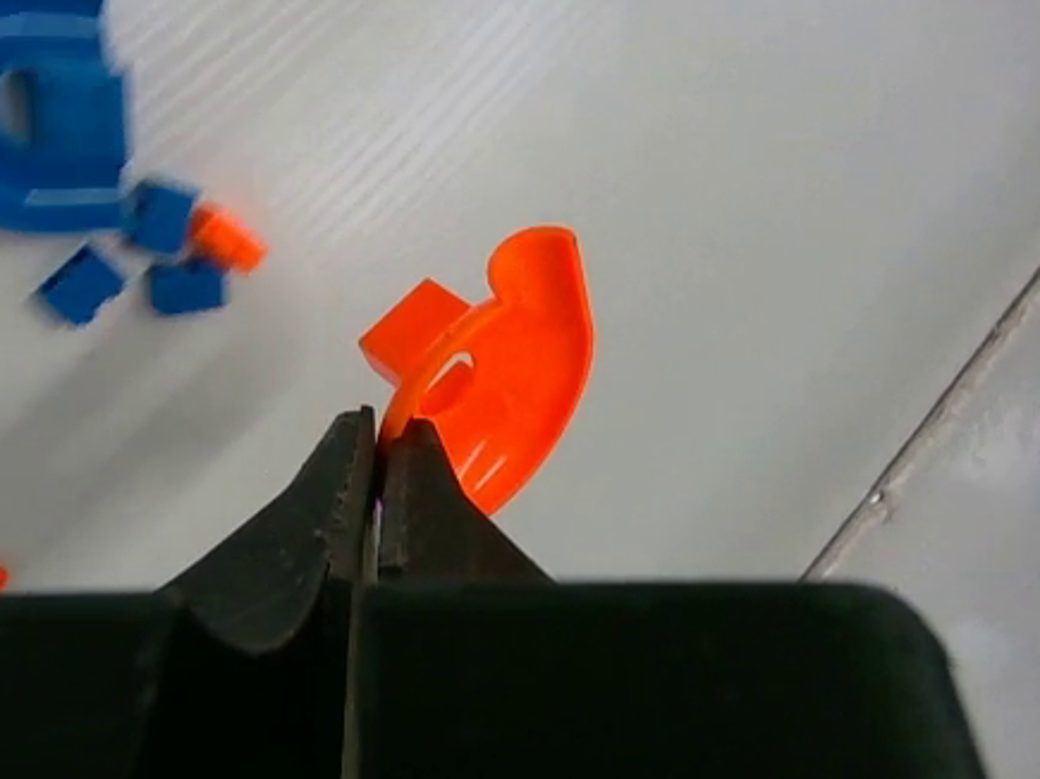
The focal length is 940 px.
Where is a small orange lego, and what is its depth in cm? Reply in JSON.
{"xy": [228, 242], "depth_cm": 21.5}
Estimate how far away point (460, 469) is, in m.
0.155
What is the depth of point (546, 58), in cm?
25.5
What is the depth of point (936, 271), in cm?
38.8
